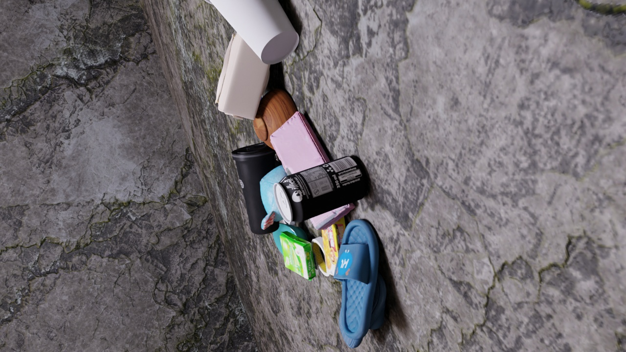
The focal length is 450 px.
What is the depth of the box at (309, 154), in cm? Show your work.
Edge pixels: (284, 122), (335, 221)
Real size across the view ≈ 21.9 cm
Apparent size = √((335 - 284)² + (221 - 122)²) = 111 px
Depth = focal length · real size / apparent size = 450 · 21.9 / 111 = 88.8 cm
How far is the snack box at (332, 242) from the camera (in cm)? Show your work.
Edge pixels: (343, 217), (329, 274)
Real size across the view ≈ 12.0 cm
Apparent size = √((343 - 329)² + (274 - 217)²) = 59 px
Depth = focal length · real size / apparent size = 450 · 12.0 / 59 = 91.5 cm
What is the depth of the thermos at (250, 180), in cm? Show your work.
Edge pixels: (252, 144), (274, 231)
Real size across the view ≈ 21.9 cm
Apparent size = √((274 - 252)² + (231 - 144)²) = 90 px
Depth = focal length · real size / apparent size = 450 · 21.9 / 90 = 109.5 cm
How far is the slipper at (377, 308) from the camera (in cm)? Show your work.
Edge pixels: (358, 281), (352, 348)
Real size across the view ≈ 13.2 cm
Apparent size = √((358 - 352)² + (348 - 281)²) = 67 px
Depth = focal length · real size / apparent size = 450 · 13.2 / 67 = 88.7 cm
